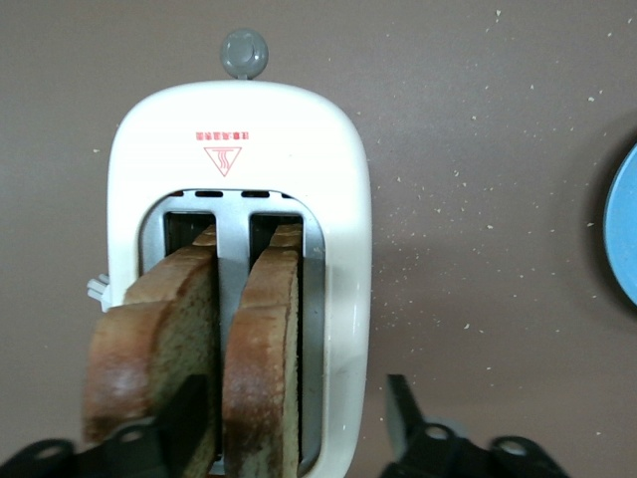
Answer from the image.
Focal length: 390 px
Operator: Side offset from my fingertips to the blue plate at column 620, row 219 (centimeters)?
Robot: right 25.3cm
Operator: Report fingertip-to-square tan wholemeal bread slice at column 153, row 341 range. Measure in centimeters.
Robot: 6.6cm
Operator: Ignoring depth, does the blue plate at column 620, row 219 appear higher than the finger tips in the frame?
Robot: yes
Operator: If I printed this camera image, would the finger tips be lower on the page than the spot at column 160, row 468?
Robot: no
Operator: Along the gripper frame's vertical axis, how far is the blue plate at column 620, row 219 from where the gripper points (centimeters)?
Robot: up 6.8cm
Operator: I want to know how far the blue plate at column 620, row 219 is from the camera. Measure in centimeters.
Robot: 31.1cm
